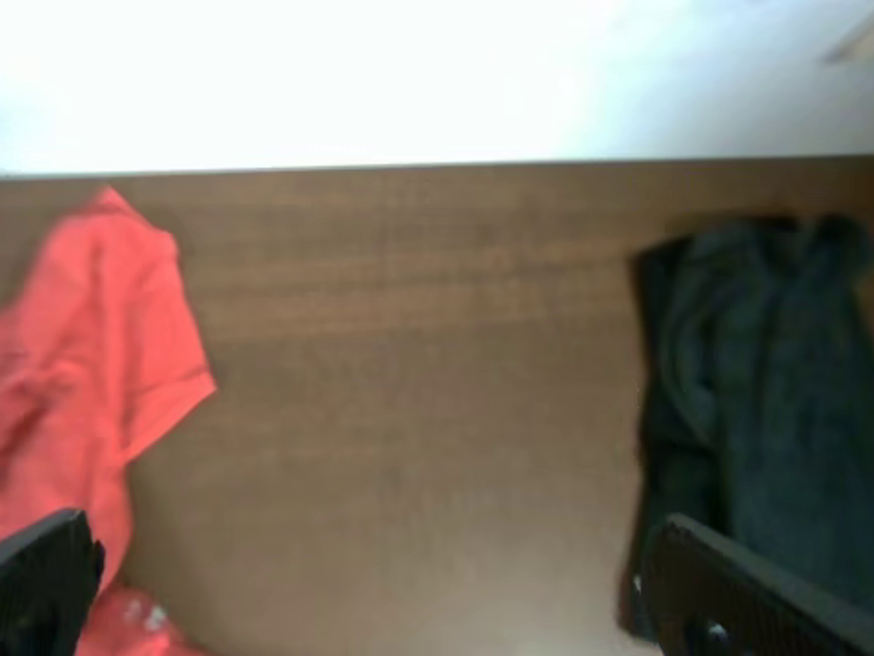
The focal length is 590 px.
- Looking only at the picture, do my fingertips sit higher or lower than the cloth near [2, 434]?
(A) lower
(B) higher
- (A)
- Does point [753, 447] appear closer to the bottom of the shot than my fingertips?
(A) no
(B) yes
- (A)
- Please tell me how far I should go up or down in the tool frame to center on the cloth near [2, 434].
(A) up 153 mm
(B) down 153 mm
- (B)
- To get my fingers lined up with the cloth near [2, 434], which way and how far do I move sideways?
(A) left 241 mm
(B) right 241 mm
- (A)
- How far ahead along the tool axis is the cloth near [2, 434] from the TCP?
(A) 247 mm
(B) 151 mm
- (A)
